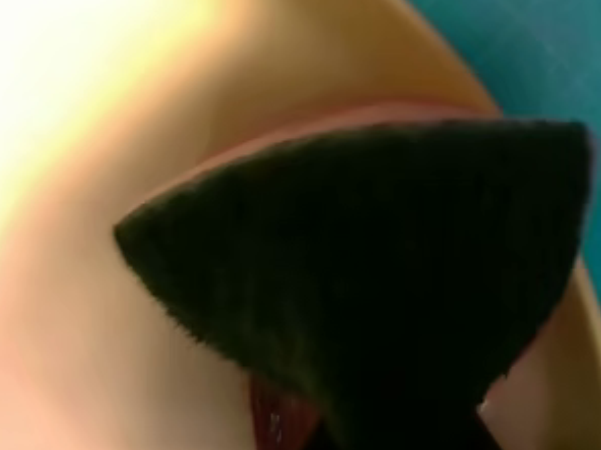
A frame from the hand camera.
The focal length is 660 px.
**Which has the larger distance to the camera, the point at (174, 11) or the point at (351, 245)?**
The point at (174, 11)

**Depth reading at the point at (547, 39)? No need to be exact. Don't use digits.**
Nine centimetres

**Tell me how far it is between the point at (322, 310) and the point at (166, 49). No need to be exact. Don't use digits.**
Five centimetres

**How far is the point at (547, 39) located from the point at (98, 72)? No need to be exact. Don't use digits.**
Seven centimetres

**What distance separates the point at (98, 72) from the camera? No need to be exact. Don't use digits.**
Ten centimetres

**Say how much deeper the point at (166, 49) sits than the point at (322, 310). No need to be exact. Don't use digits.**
Three centimetres

